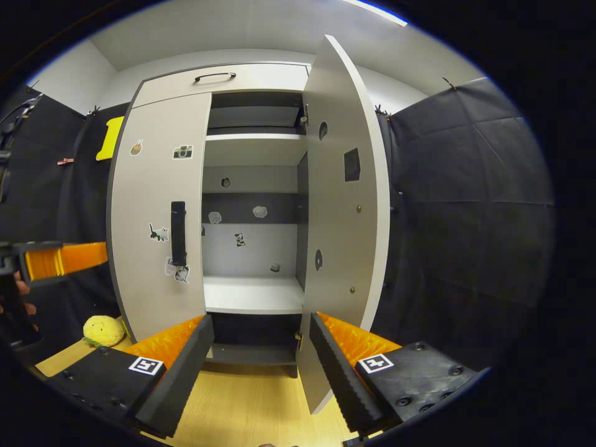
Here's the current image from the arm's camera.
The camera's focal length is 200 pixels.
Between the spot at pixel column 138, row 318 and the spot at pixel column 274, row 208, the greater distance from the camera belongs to the spot at pixel column 274, row 208.
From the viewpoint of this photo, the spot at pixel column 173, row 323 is 352 mm away.
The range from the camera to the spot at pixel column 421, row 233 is 831 mm.
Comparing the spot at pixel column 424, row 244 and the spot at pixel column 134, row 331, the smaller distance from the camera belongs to the spot at pixel column 134, row 331.
